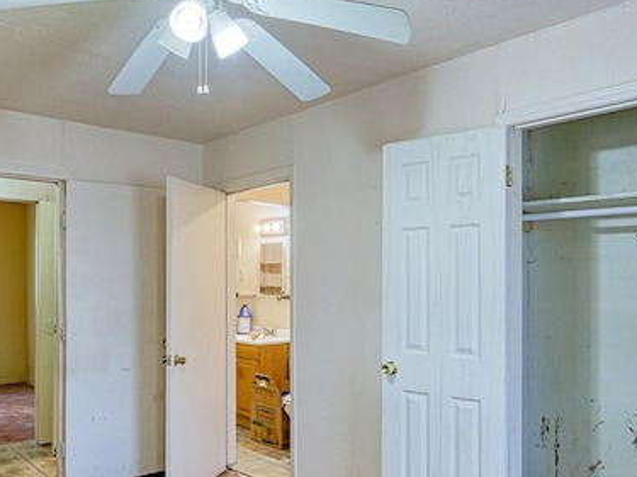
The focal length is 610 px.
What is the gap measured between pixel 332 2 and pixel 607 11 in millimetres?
1314

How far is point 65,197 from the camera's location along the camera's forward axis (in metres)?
3.89

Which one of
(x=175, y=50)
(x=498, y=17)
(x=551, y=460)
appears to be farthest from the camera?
(x=551, y=460)

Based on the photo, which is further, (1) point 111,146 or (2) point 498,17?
(1) point 111,146

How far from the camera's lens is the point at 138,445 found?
408 centimetres

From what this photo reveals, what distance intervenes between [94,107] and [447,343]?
2443mm

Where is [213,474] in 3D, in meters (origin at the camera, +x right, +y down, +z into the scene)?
(-0.71, 1.59, 4.02)

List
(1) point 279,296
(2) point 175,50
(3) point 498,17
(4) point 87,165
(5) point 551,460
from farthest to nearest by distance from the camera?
1. (1) point 279,296
2. (4) point 87,165
3. (5) point 551,460
4. (3) point 498,17
5. (2) point 175,50

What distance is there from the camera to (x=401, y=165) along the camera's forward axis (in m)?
2.94

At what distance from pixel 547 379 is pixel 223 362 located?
2112mm

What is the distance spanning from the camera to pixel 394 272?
9.65 feet

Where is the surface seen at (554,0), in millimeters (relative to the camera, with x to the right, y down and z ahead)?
(875, -880, 2355)

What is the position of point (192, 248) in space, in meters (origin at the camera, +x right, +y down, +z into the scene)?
(-0.81, 0.07, 3.88)

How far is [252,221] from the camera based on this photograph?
20.2 feet

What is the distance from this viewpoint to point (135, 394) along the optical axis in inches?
161

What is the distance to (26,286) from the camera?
800cm

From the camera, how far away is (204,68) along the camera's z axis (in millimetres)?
2949

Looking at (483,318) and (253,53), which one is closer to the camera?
(253,53)

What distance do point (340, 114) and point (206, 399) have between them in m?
2.02

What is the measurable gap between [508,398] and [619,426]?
2.51 ft

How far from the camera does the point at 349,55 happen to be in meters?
2.85

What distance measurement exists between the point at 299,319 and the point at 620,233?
1.79 metres

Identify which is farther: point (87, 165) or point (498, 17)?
point (87, 165)
